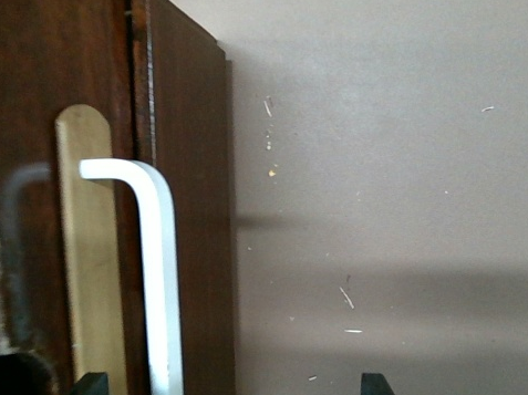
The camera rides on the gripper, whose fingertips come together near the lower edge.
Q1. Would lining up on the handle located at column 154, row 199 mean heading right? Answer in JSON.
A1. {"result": false}

